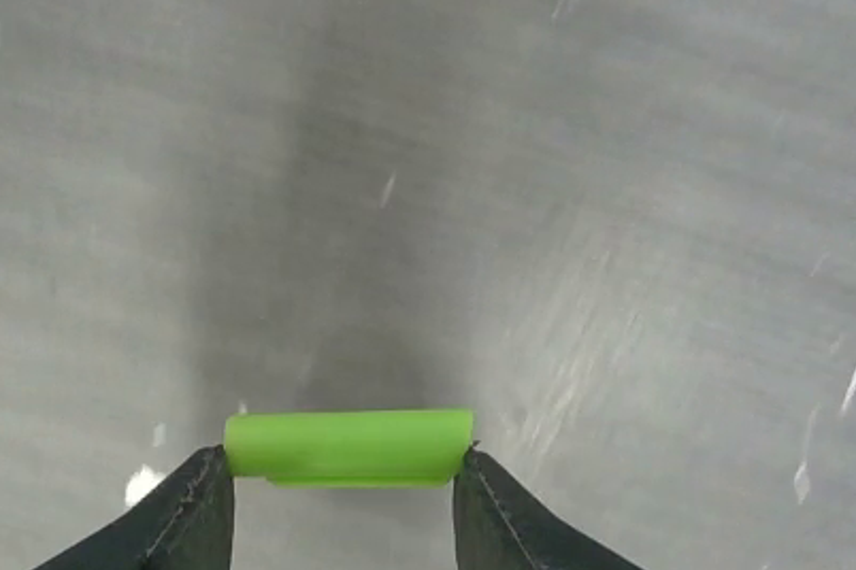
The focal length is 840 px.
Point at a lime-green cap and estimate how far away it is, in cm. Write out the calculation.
Position in the image: (377, 447)
Edges: (226, 447), (467, 447)
Size in the image = 467 − 226 = 241 px
Physical size ≈ 4.0 cm
Depth = focal length × physical size ÷ size in the image = 840 × 4.0 ÷ 241 = 13.9 cm
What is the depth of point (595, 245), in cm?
16.6
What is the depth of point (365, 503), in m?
0.183
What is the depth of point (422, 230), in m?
0.166
